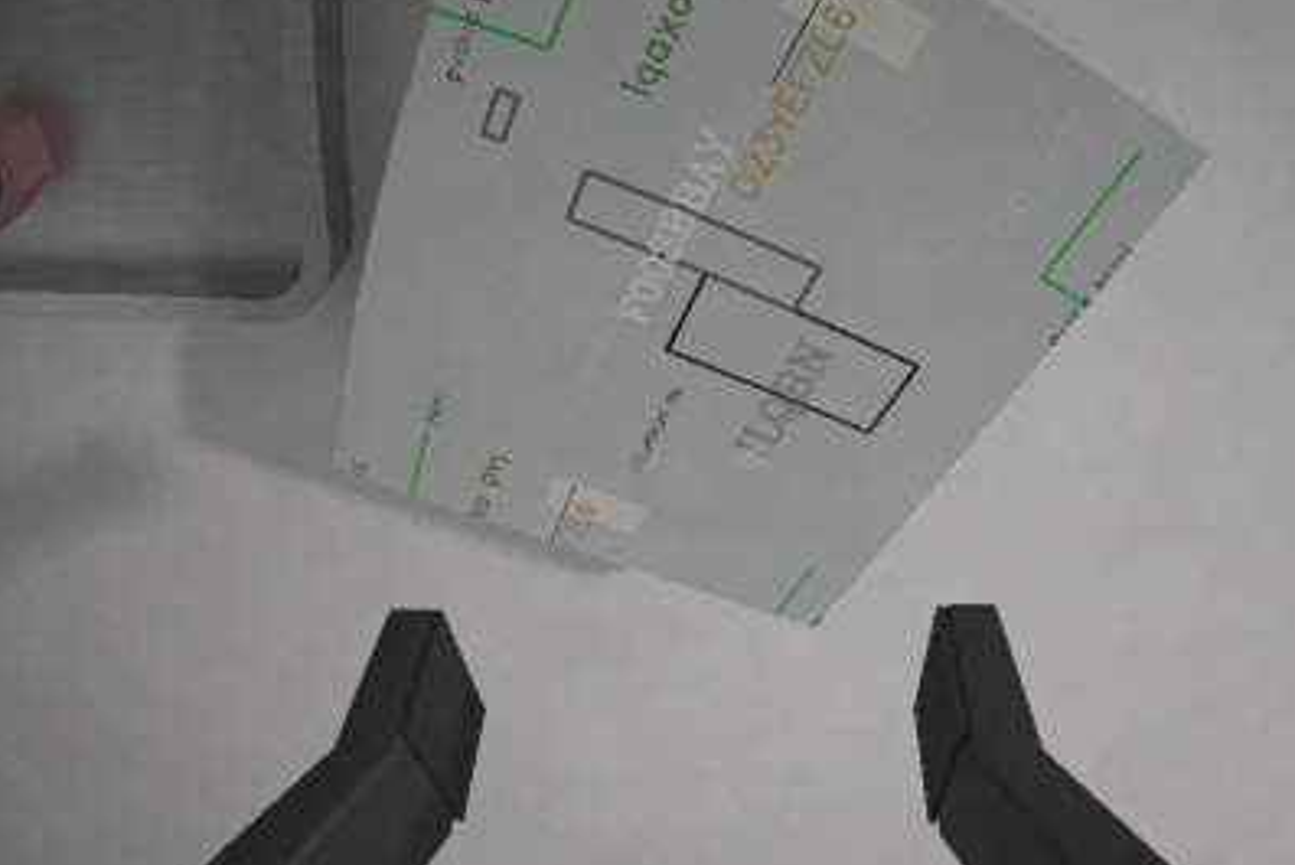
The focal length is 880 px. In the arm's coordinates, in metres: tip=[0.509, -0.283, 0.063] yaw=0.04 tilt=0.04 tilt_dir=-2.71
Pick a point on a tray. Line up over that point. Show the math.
Tray: pixel (115, 128)
Where the gripper would land: (719, 378)
Error right in the picture: about -0.136 m
Error up in the picture: about 0.057 m
Picture right, in the arm's axes = (cos(yaw), sin(yaw)) = (cos(0.04), sin(0.04)) = (0.999, 0.040)
Picture up, in the arm's axes = (-sin(yaw), cos(yaw)) = (-0.040, 0.999)
Move = error right * picture right + error up * picture up = -0.136 * (0.999, 0.040) + 0.057 * (-0.040, 0.999) = (-0.138, 0.052) m
Goal = tip + move = (0.509, -0.283) + (-0.138, 0.052) = (0.371, -0.231) m
Distance to move = sqrt((-0.138)^2 + 0.052^2) = 0.147 m
Lined up to begin with (within 0.02 m)? 0.147 >= 0.02, so no
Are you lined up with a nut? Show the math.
Nut: pixel (14, 155)
Where the gripper would land: (719, 378)
Error right in the picture: about -0.160 m
Error up in the picture: about 0.061 m
Picture right, in the arm's axes = (cos(yaw), sin(yaw)) = (cos(0.04), sin(0.04)) = (0.999, 0.040)
Picture up, in the arm's axes = (-sin(yaw), cos(yaw)) = (-0.040, 0.999)
Move = error right * picture right + error up * picture up = -0.160 * (0.999, 0.040) + 0.061 * (-0.040, 0.999) = (-0.162, 0.055) m
Goal = tip + move = (0.509, -0.283) + (-0.162, 0.055) = (0.347, -0.228) m
Distance to move = sqrt((-0.162)^2 + 0.055^2) = 0.171 m
Lined up (within 0.02 m)? 0.171 >= 0.02, so no
